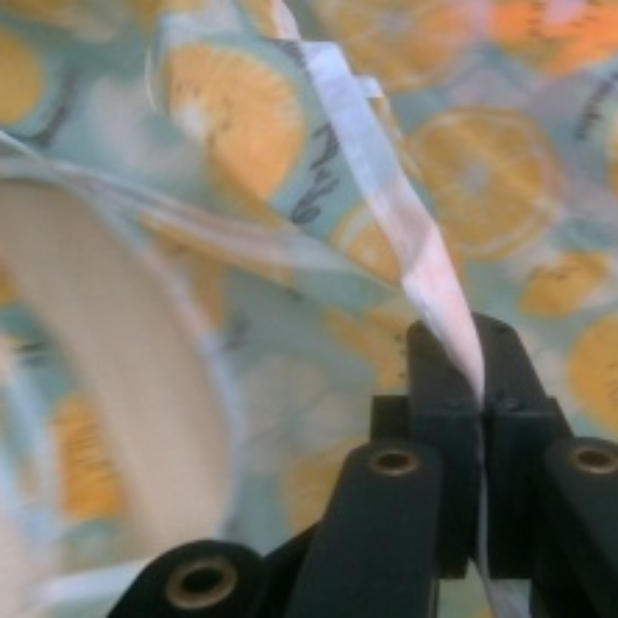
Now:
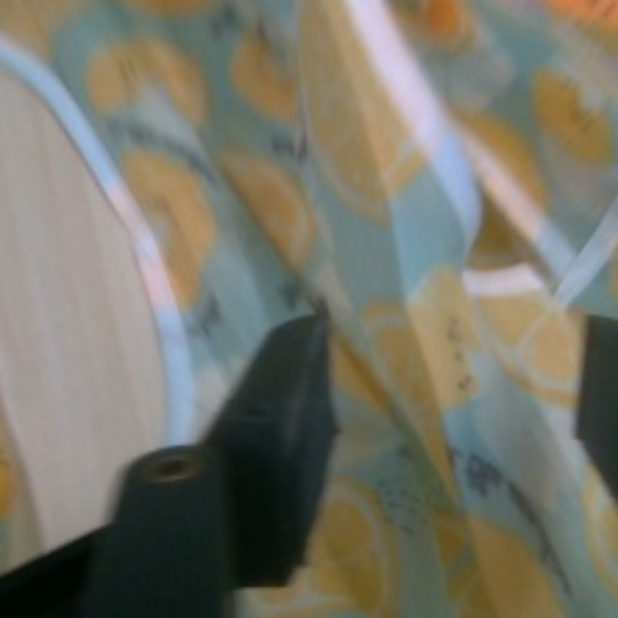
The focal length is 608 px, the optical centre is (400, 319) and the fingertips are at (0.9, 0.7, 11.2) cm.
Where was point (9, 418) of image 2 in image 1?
[116, 439]
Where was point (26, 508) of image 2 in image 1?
[137, 510]
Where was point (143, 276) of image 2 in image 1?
[178, 312]
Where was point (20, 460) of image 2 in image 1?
[128, 470]
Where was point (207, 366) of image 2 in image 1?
[248, 370]
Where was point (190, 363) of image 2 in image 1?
[231, 372]
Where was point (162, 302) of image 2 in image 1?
[197, 328]
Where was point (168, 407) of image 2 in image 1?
[221, 411]
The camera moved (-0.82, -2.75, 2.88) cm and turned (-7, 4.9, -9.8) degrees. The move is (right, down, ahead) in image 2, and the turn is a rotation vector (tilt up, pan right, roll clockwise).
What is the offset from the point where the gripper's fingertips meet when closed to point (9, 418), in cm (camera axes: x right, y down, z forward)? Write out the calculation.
In image 1: (116, 439)
Lens distortion: small
Corrected for the turn = (116, 439) rotated by (7, -4.9, 9.8) degrees = (43, 311)
Disparity in y = 311 - 418 = -107 px
Pixels from centre = 311 - 319 = -8 px
Depth = (focal length * move down - pixels from centre * move ahead) / disparity = (608 * (-2.75) - (-8) * 2.88) / (-107) = (-1672 - (-23.04)) / (-107) = -1648.96 / (-107) = 15.4 cm
Right of the camera = (x - centre x) * depth / focal length = (9 - 400) * 15.4 / 608 = -9.9 cm
Down from the camera = (y - centre y) * depth / focal length = (418 - 319) * 15.4 / 608 = 2.5 cm
From the fingertips = (right, down, depth) - fingertips = (-9.9, 2.5, 15.4) - (0.9, 0.7, 11.2) = (-10.8, 1.8, 4.2) cm
Between the fingers? no
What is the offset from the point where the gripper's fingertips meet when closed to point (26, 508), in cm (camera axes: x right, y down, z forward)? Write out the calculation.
In image 1: (137, 510)
Lens distortion: small
Corrected for the turn = (137, 510) rotated by (7, -4.9, 9.8) degrees = (58, 386)
Disparity in y = 386 - 508 = -122 px
Pixels from centre = 386 - 319 = 67 px
Depth = (focal length * move down - pixels from centre * move ahead) / disparity = (608 * (-2.75) - 67 * 2.88) / (-122) = (-1672 - 192.96) / (-122) = -1864.96 / (-122) = 15.3 cm
Right of the camera = (x - centre x) * depth / focal length = (26 - 400) * 15.3 / 608 = -9.4 cm
Down from the camera = (y - centre y) * depth / focal length = (508 - 319) * 15.3 / 608 = 4.8 cm
From the fingertips = (right, down, depth) - fingertips = (-9.4, 4.8, 15.3) - (0.9, 0.7, 11.2) = (-10.3, 4.1, 4.1) cm
Between the fingers? no
